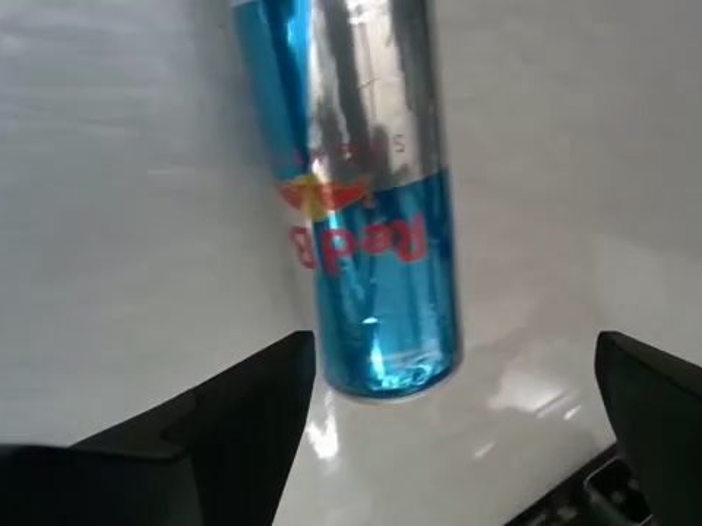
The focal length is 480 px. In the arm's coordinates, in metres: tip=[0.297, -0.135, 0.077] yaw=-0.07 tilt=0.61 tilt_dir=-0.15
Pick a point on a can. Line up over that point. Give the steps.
Can: at (338, 53)
Where the gripper would land: (379, 298)
Offset right in the image: about -0.005 m
Offset up in the image: about 0.064 m
Image right, in the arm's axes = (cos(yaw), sin(yaw)) = (cos(-0.07), sin(-0.07)) = (0.998, -0.070)
Image up, in the arm's axes = (-sin(yaw), cos(yaw)) = (0.070, 0.998)
Move = offset right * image right + offset up * image up = -0.005 * (0.998, -0.070) + 0.064 * (0.070, 0.998) = (-0.001, 0.064) m
New position = tip + move = (0.297, -0.135) + (-0.001, 0.064) = (0.296, -0.071) m
Length of the move = sqrt((-0.001)^2 + 0.064^2) = 0.064 m
Already lined up (within 0.02 m)? 0.064 >= 0.02, so no
